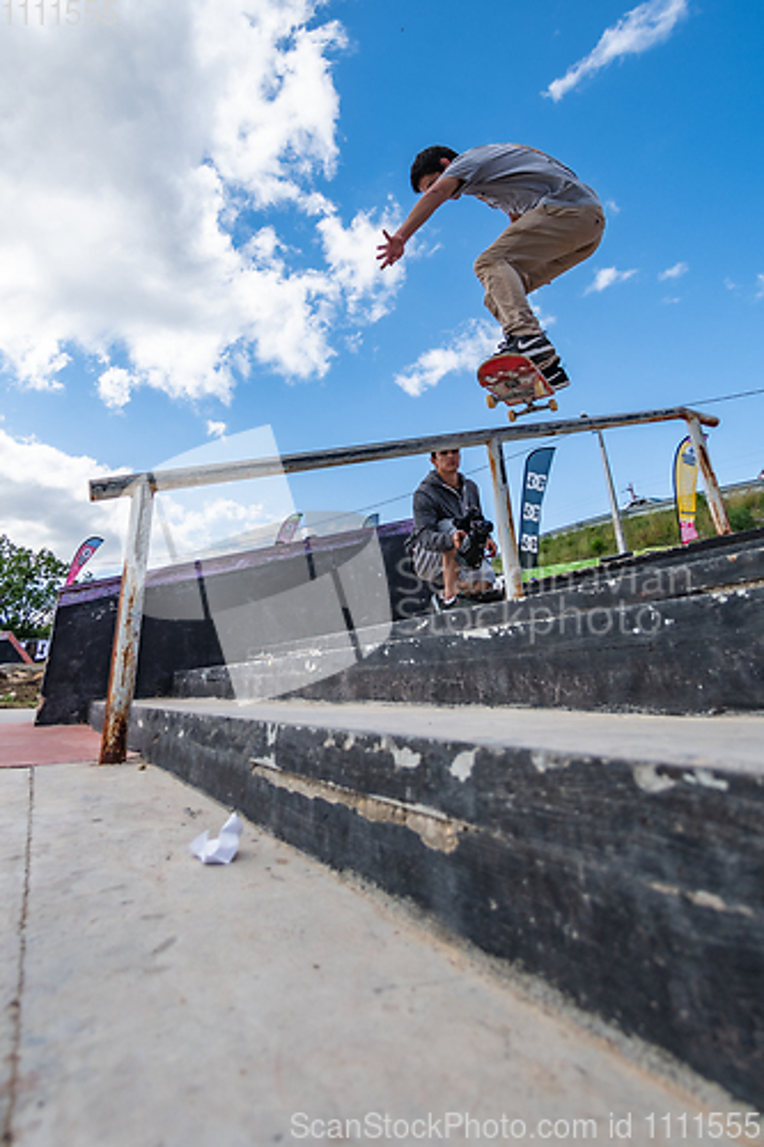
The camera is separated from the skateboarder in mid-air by 2.98 metres.
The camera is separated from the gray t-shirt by 2.96 metres.
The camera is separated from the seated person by 3.17 metres.
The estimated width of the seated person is 0.40 metres.
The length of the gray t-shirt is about 0.67 metres.
